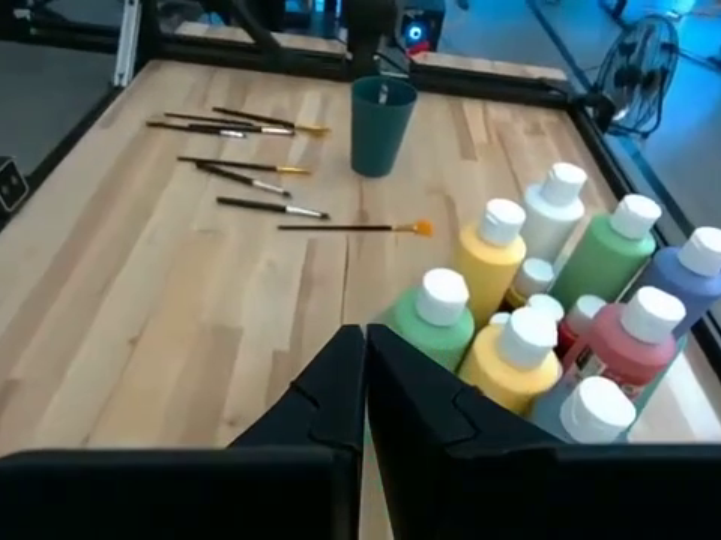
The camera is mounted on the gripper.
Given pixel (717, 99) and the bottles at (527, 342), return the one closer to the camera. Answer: The bottles at (527, 342).
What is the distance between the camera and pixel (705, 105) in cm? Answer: ~322.3 cm.
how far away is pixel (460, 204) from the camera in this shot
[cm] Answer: ~62.1 cm.
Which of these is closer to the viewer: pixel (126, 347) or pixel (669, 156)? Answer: Pixel (126, 347).
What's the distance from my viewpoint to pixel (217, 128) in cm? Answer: ~66.9 cm.
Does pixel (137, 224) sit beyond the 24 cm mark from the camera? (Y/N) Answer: Y.
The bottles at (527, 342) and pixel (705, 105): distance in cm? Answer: ~379.9 cm.
